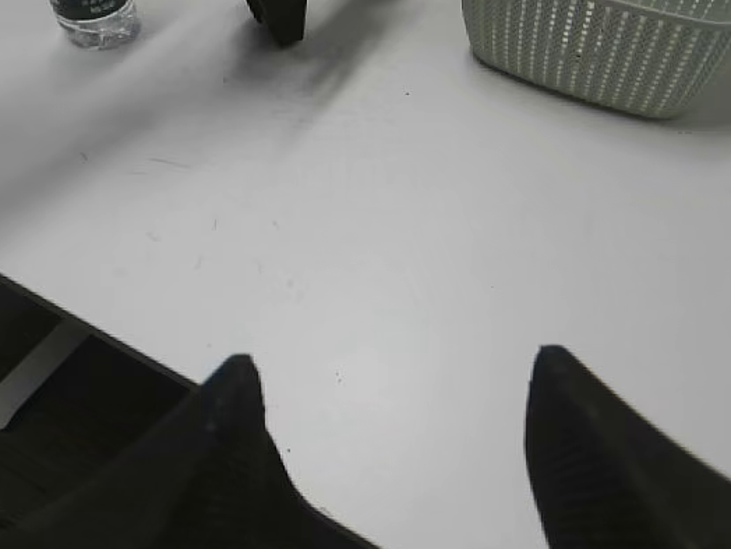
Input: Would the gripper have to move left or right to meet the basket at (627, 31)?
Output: right
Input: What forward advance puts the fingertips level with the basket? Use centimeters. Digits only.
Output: 35.3
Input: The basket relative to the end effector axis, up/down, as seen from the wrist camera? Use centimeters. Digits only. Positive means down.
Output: -2.5
